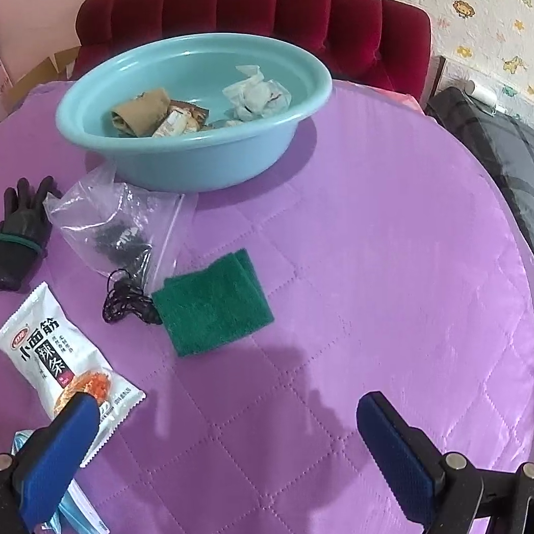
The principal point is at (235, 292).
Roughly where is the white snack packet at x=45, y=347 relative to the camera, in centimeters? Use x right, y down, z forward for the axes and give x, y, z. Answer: [-14.1, 3.3, 20.7]
